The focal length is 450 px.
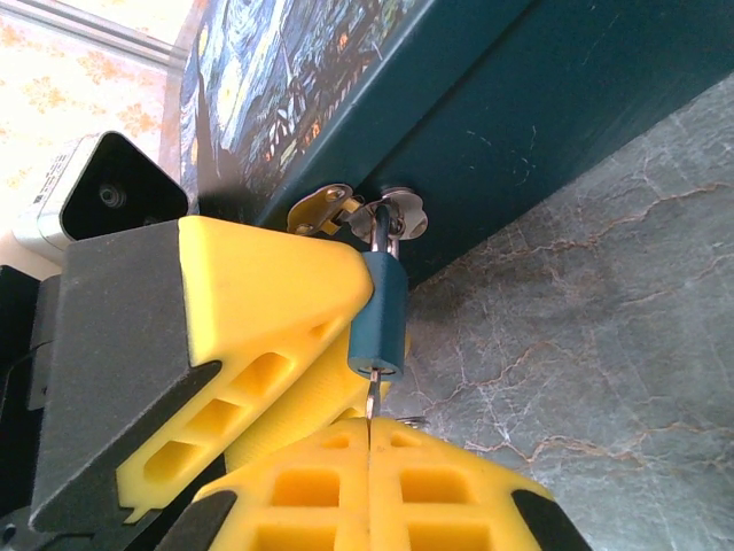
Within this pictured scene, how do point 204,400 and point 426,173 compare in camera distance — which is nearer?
point 204,400

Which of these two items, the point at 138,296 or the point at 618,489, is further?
the point at 618,489

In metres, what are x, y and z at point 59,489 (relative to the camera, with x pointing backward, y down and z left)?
(-0.068, 0.033, 0.048)

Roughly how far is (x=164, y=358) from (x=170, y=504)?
4.0cm

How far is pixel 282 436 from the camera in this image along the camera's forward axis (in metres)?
0.10

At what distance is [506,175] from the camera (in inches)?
4.56

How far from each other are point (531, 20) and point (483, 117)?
0.072 ft

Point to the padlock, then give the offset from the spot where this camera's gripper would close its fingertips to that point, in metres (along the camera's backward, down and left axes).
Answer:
(379, 318), offset (0.000, -0.025, -0.001)

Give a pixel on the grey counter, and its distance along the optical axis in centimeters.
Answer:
(574, 344), 12.0 centimeters

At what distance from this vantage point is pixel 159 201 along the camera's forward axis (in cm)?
16.5

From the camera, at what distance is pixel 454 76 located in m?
0.08

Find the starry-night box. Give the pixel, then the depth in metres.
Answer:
(505, 105), 0.093 metres

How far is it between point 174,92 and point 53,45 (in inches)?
8.15

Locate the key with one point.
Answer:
(371,402)

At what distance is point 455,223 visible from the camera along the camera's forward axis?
13.3cm

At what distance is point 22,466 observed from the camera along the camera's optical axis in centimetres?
8.8

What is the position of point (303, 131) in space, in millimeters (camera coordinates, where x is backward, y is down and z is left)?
(-98, -31, 15)

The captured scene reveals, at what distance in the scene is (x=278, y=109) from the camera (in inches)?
4.38

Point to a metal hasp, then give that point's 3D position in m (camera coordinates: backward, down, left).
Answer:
(344, 210), at (-0.108, -0.015, 0.007)

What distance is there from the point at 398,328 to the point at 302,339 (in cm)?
2.2

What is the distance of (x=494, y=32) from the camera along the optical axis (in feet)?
0.25

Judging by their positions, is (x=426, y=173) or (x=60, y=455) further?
(x=426, y=173)
